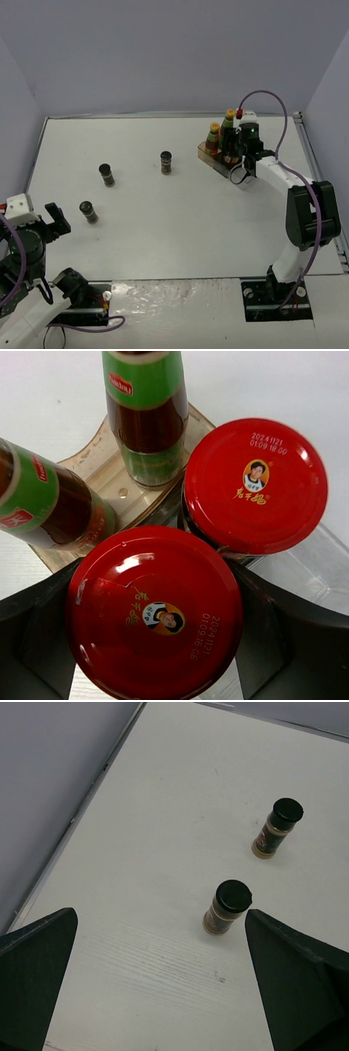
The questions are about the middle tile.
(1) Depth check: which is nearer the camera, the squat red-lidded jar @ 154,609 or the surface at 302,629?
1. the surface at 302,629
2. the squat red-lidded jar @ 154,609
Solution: 1
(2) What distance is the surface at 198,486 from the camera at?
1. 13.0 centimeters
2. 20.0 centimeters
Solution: 1
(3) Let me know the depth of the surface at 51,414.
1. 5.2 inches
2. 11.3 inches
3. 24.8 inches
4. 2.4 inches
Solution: 2
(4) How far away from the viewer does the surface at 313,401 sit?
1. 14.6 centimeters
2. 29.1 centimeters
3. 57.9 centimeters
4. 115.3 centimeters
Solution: 2
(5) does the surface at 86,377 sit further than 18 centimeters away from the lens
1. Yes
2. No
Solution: 1
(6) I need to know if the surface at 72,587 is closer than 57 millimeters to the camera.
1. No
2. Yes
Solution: 1
